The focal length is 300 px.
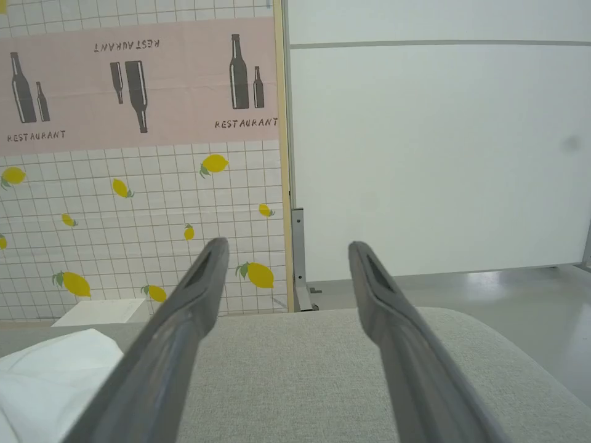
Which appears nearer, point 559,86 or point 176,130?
point 176,130

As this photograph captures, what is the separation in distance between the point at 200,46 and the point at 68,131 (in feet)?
1.450

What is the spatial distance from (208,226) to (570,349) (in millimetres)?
1115

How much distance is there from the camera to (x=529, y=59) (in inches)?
39.46

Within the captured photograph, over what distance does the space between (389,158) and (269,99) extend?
47.9 centimetres

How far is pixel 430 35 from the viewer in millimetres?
966

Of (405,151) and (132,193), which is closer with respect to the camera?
(132,193)

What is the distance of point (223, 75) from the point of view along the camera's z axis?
79.0 centimetres

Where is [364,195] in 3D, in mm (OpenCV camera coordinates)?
(243, -91, 1091)

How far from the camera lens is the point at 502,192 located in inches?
44.00

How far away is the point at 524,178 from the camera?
3.632 feet

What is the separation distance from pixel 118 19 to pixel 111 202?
492 millimetres

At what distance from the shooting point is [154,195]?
86.4 cm

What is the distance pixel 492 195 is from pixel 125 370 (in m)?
1.299

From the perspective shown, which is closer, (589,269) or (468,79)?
(468,79)

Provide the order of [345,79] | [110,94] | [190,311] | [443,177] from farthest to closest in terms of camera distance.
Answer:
[443,177] → [345,79] → [110,94] → [190,311]

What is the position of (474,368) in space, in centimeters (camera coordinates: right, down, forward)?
(21.2, 17.5, 36.9)

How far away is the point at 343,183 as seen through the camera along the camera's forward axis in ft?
3.522

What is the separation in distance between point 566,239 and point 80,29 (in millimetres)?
1743

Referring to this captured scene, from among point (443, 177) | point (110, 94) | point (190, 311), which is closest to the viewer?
point (190, 311)

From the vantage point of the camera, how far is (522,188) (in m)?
1.118

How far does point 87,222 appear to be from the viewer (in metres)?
0.872

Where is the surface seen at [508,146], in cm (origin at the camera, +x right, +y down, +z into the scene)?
(73.5, -25.9, 107.5)
